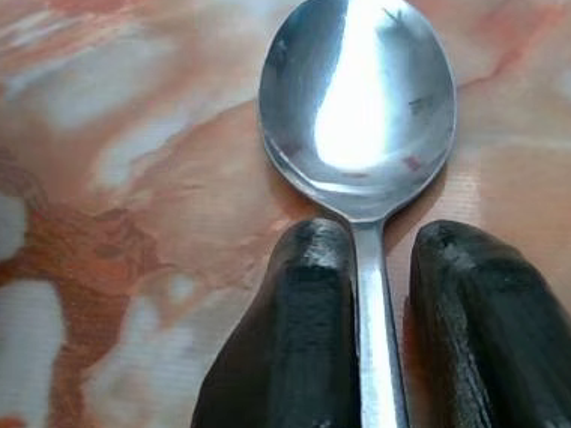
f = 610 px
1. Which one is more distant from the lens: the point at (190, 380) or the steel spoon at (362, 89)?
the steel spoon at (362, 89)
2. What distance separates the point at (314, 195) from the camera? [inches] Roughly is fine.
5 inches
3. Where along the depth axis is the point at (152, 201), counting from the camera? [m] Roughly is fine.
0.12 metres
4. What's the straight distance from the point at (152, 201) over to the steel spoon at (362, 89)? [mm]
49 millimetres
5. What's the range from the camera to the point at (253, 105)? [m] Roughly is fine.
0.14 metres
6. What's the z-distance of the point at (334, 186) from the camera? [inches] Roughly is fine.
5 inches
